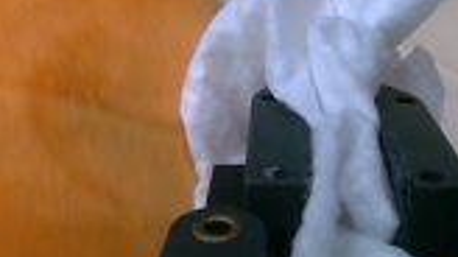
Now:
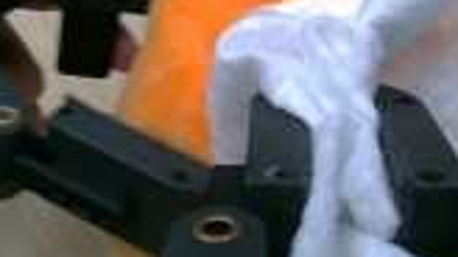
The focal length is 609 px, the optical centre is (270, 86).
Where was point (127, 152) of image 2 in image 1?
moved
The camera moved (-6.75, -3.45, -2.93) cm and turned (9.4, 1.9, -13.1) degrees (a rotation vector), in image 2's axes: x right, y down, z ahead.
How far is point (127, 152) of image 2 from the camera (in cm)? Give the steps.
Match in image 1: it moved, so can't triangulate
Depth ≈ 11.9 cm
